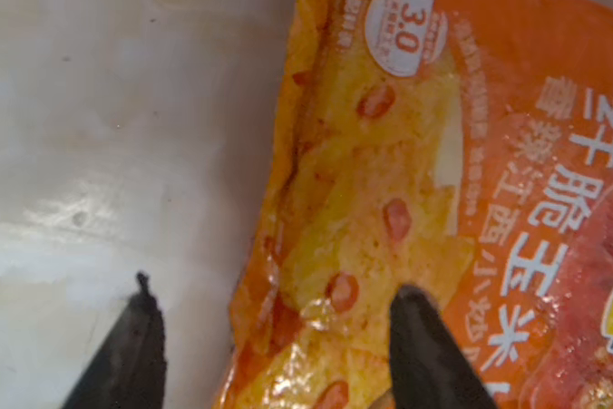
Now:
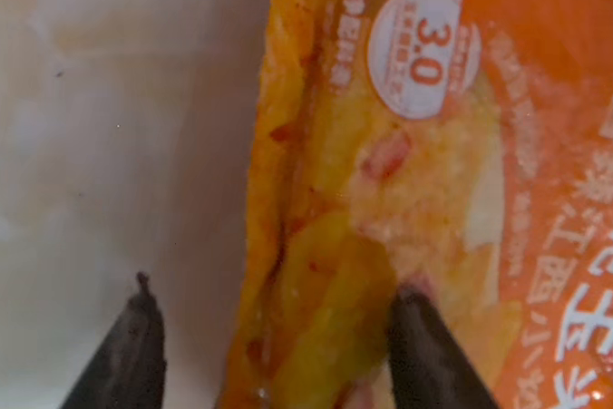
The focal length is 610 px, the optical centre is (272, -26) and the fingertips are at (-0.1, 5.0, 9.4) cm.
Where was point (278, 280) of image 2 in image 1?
[291, 188]
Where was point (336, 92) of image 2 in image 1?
[341, 50]
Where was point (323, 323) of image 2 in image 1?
[322, 219]
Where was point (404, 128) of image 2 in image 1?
[389, 82]
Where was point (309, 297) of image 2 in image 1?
[313, 199]
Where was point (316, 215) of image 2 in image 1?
[322, 139]
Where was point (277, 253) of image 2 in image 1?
[291, 168]
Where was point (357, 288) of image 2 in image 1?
[349, 199]
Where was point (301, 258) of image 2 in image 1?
[309, 171]
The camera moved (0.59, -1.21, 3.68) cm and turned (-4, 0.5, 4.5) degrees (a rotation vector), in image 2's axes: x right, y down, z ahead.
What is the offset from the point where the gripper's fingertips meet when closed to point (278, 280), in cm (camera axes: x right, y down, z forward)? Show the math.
Match in image 1: (291, 188)
Lens distortion: small
Corrected for the turn = (291, 188) rotated by (4, -0.5, -4.5) degrees = (300, 139)
Shift in y = 139 - 280 = -141 px
Pixels from centre = 139 - (-26) = 165 px
Depth = (focal length × move down - pixels from centre × move ahead) / shift = (610 × (-1.21) - 165 × 3.68) / (-141) = (-738.1 - 607.2) / (-141) = -1345.3 / (-141) = 9.5 cm
Right of the camera ≈ 0.1 cm
Down from the camera ≈ 4.5 cm
From the fingertips = (right, down, depth) - fingertips = (0.1, 4.5, 9.5) - (-0.1, 5.0, 9.4) = (0.2, -0.5, 0.1) cm
If I closed now, would that point be between the fingertips? yes
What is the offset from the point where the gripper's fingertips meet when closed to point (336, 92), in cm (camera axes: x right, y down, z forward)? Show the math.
Match in image 1: (341, 50)
Lens distortion: small
Corrected for the turn = (341, 50) rotated by (4, -0.5, -4.5) degrees = (339, 2)
Shift in y = 2 - 92 = -90 px
Pixels from centre = 2 - (-26) = 28 px
Depth = (focal length × move down - pixels from centre × move ahead) / shift = (610 × (-1.21) - 28 × 3.68) / (-90) = (-738.1 - 103.04) / (-90) = -841.14 / (-90) = 9.3 cm
Right of the camera = (x - centre x) × depth / focal length = (336 - 272) × 9.3 / 610 = 1.0 cm
Down from the camera = (y - centre y) × depth / focal length = (92 - (-26)) × 9.3 / 610 = 1.8 cm
From the fingertips = (right, down, depth) - fingertips = (1.0, 1.8, 9.3) - (-0.1, 5.0, 9.4) = (1.1, -3.2, -0.1) cm
If I closed now, would that point be between the fingertips? no
